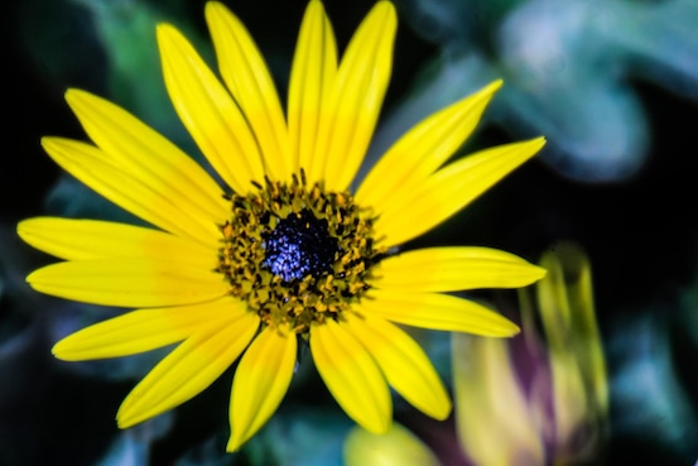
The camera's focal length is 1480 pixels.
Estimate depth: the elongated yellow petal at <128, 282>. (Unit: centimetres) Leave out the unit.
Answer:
14.5
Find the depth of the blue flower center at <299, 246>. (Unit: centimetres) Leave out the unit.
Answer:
14.9
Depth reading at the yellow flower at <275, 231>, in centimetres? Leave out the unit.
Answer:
15.0
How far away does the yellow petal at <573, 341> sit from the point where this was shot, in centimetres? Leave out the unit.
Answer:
15.5
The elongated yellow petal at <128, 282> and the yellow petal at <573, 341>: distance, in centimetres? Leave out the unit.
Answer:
4.7
